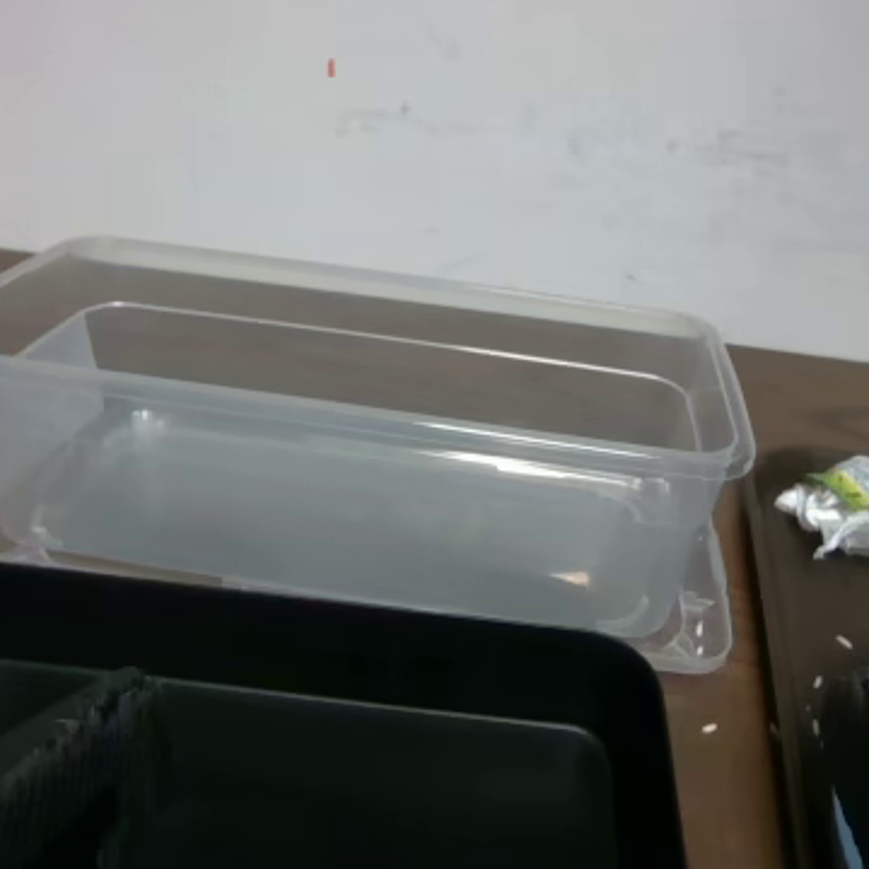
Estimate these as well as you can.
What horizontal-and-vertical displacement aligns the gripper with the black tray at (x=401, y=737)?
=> 3.3 cm to the left, 14.8 cm down
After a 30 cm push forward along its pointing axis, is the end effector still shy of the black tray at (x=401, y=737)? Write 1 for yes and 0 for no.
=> 0
